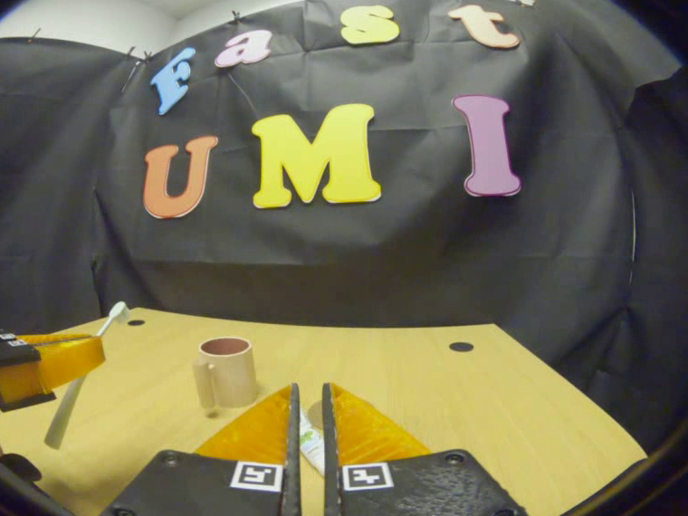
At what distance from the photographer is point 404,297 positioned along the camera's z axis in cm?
70.7

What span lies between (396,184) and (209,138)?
636mm

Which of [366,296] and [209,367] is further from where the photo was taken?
[366,296]

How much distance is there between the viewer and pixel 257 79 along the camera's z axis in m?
0.783

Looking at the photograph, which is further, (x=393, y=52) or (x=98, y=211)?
(x=98, y=211)

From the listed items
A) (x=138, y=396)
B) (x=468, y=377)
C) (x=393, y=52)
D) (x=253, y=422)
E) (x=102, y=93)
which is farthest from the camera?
(x=102, y=93)

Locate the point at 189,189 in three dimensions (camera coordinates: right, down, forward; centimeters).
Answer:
(-48.9, -25.0, 81.2)

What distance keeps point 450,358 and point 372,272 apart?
0.309m

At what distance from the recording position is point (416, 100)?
678mm

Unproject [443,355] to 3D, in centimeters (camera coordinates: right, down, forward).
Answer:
(19.2, 20.8, 50.3)

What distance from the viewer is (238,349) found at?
375 mm

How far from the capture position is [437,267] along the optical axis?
680 mm

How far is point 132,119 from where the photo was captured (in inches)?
34.85

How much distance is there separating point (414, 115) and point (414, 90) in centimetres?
10.5

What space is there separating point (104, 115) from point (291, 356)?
1.454 meters

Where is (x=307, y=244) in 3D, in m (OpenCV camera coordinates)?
(-0.092, -0.038, 0.731)

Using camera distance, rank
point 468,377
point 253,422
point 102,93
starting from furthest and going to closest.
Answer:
point 102,93 > point 468,377 > point 253,422

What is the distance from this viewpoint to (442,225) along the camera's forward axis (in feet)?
2.177

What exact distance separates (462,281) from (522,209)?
0.254 metres

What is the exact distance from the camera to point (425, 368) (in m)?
0.452

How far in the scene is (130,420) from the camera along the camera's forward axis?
0.786 ft

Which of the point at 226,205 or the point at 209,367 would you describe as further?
the point at 226,205

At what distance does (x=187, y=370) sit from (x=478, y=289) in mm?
662
